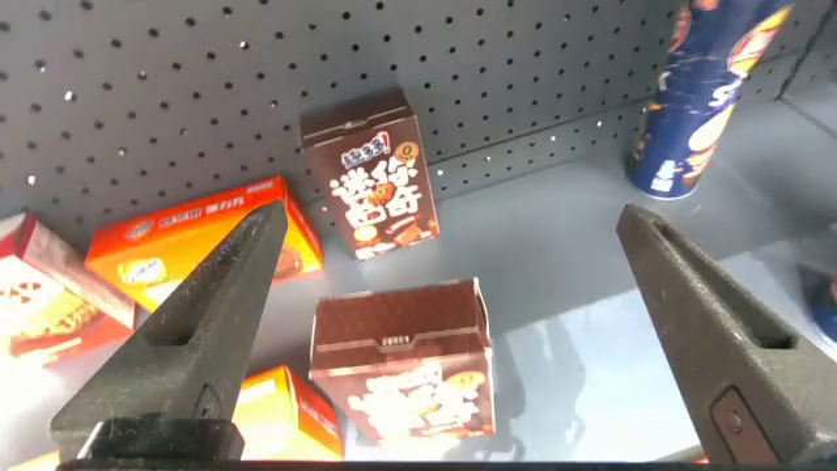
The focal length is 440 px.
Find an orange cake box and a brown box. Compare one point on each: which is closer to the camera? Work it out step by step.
Orange cake box: at (149, 249), depth ≈ 36.2 cm
Brown box: at (399, 342), depth ≈ 20.7 cm
Comparison: 20.7 < 36.2
Answer: brown box
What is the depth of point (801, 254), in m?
0.38
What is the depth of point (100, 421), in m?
0.06
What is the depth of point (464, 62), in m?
0.36
